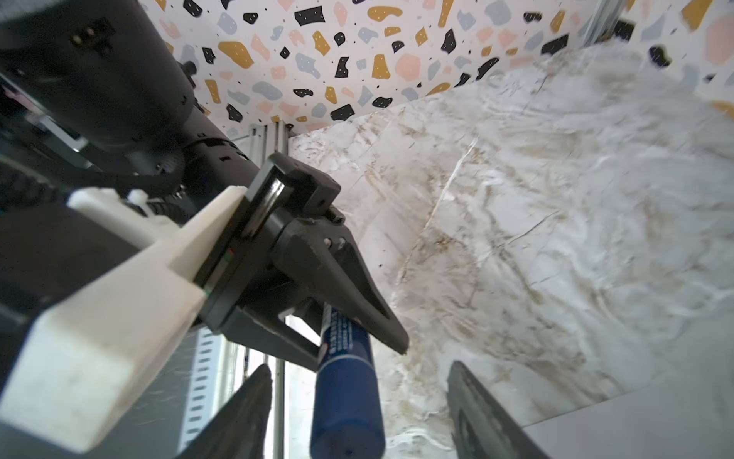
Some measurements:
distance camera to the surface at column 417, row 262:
0.383 meters
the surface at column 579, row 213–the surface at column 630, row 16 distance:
0.454 meters
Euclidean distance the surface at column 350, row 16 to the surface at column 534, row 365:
0.600 meters
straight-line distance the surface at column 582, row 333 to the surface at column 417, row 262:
0.201 meters
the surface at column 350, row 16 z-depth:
0.493 meters
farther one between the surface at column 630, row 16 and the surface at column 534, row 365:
the surface at column 630, row 16
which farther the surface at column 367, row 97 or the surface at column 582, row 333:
the surface at column 367, row 97
